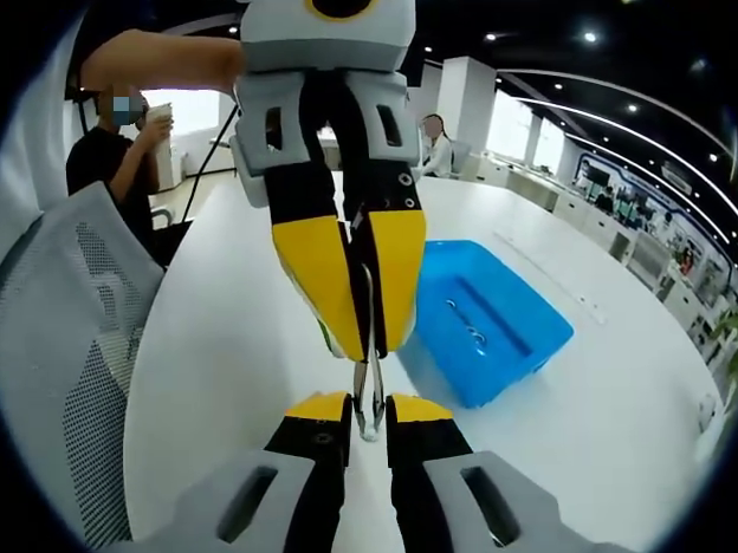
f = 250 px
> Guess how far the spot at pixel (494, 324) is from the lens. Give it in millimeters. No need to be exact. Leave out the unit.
243
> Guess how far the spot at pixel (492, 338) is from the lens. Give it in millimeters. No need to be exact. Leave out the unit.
225
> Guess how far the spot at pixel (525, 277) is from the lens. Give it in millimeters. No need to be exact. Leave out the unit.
343
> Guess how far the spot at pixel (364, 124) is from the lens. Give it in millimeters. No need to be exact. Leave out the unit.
89
